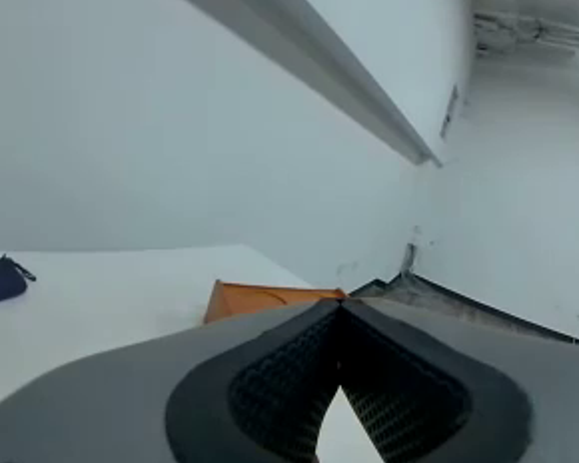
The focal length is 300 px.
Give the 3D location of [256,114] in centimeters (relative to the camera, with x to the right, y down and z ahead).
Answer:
(-12.0, -39.0, 97.1)

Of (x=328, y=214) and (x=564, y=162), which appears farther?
(x=564, y=162)

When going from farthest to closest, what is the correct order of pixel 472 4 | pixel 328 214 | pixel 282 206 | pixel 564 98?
1. pixel 564 98
2. pixel 472 4
3. pixel 328 214
4. pixel 282 206

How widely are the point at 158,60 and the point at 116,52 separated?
108mm

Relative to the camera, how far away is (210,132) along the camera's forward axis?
0.867m

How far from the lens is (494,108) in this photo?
9.370 feet

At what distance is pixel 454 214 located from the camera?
3.216 m

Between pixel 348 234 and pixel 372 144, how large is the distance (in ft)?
2.057

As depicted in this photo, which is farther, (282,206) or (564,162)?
(564,162)

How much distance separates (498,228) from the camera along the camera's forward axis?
2.958m

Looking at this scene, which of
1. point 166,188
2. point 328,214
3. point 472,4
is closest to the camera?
point 166,188

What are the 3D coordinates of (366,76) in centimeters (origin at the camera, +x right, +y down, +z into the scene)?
(33.3, -67.9, 117.7)

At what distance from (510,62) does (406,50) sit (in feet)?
8.885

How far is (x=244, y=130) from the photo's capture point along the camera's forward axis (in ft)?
3.176

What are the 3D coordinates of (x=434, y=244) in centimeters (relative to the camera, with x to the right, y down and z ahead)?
(169.4, 20.9, 336.5)

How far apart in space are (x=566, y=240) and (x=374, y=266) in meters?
2.207

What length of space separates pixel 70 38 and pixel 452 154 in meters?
3.653

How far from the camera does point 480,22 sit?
2270mm

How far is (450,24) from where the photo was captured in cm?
172.5

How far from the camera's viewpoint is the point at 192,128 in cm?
81.4

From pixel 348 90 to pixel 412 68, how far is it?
1.609 feet

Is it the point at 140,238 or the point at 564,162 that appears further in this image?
the point at 564,162

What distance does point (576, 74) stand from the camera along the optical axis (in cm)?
224.5
